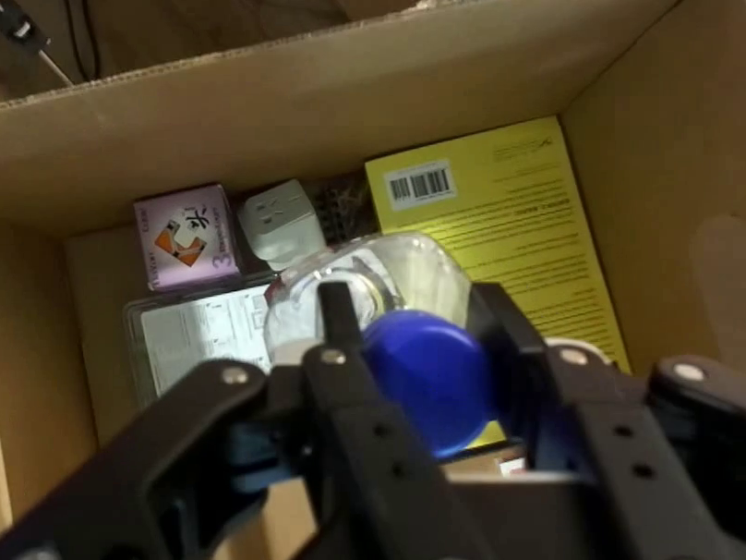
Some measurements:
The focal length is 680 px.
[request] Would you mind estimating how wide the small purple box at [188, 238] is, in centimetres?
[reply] Roughly 6.1 centimetres.
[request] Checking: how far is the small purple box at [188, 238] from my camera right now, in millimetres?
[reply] Roughly 457 millimetres.
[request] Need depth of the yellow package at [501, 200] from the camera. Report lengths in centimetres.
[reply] Roughly 47.2 centimetres.
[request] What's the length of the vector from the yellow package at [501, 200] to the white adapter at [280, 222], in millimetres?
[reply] Roughly 155 millimetres.
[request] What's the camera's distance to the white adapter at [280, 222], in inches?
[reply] Roughly 18.3 inches.
